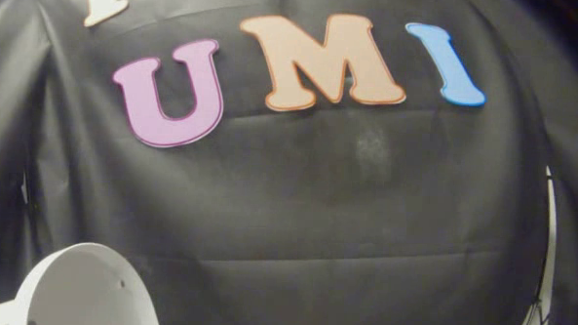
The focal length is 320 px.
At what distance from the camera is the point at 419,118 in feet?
2.239

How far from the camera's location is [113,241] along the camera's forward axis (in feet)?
2.110

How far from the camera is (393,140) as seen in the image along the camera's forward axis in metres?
0.668

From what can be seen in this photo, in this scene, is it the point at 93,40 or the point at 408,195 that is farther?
the point at 93,40

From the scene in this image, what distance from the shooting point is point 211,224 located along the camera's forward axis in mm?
644

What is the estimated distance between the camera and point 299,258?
0.613m

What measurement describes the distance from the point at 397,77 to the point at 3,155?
936 mm

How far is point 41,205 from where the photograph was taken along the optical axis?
0.618 m

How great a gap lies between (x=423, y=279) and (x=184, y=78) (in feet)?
2.407

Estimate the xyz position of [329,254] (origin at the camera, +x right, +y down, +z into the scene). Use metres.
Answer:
(0.088, 0.197, 0.611)

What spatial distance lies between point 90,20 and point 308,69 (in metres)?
0.718

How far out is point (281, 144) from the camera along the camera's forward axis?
26.61 inches

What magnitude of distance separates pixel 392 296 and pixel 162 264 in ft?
1.673

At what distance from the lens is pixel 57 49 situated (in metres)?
0.772

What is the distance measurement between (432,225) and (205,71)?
2.060ft

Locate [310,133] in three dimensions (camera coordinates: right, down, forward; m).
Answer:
(0.048, -0.071, 0.678)

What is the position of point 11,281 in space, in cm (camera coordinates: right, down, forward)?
(-61.4, 28.1, 46.6)

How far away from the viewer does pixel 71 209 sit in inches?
25.42

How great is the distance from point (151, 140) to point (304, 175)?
0.363 metres

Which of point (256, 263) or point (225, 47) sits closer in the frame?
point (256, 263)

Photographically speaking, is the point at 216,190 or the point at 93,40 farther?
the point at 93,40
